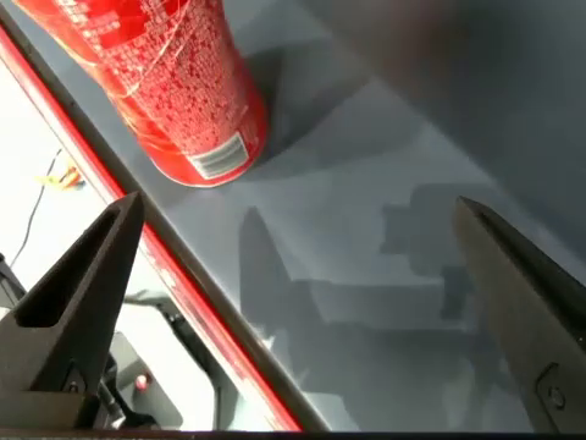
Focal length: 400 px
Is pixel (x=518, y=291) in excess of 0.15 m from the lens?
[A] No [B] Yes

A

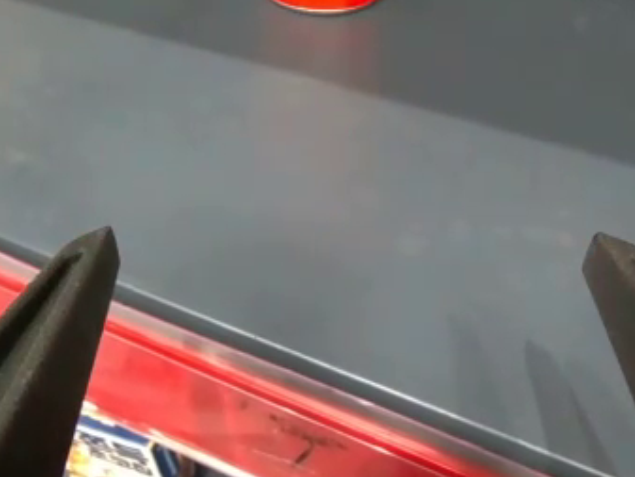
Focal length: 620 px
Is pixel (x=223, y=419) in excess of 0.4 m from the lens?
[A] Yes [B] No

B

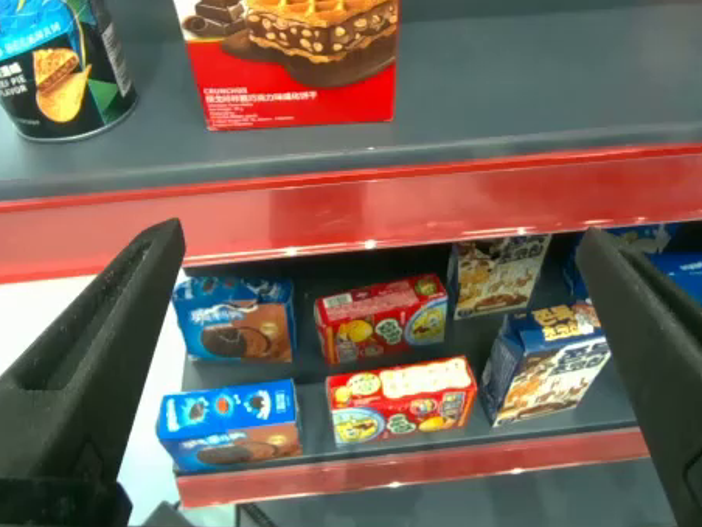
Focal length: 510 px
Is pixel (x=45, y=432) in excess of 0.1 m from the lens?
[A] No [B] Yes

A

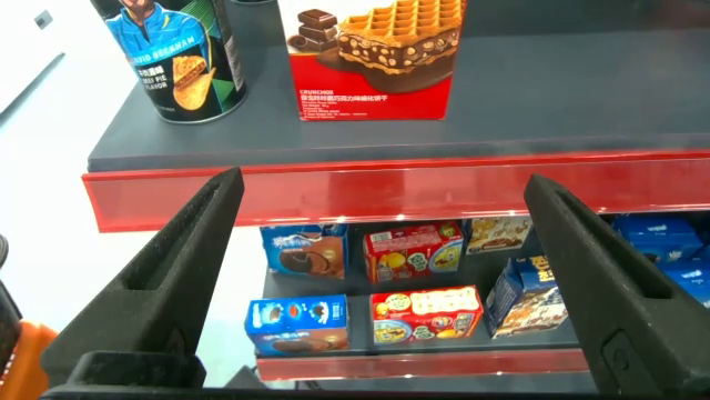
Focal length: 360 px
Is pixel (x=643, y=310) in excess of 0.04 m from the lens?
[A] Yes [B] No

A

